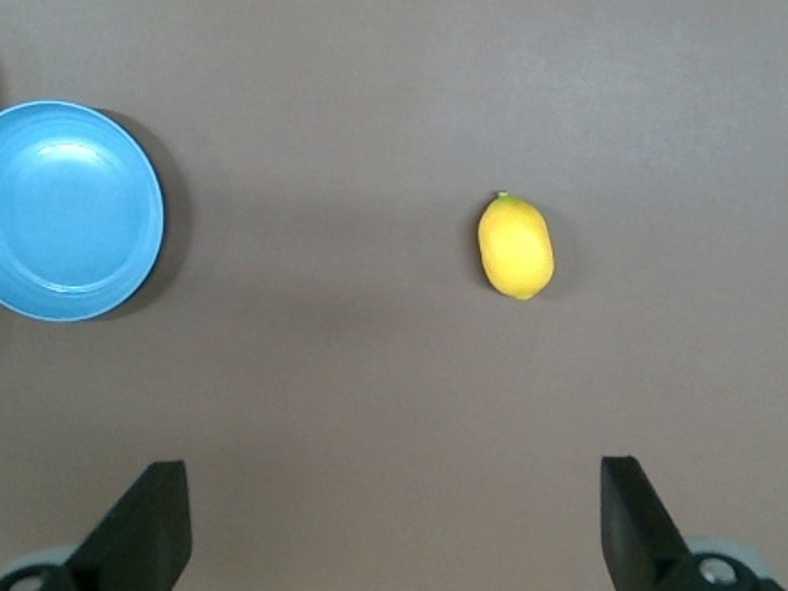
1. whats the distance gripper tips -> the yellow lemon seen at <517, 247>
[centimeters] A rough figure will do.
40
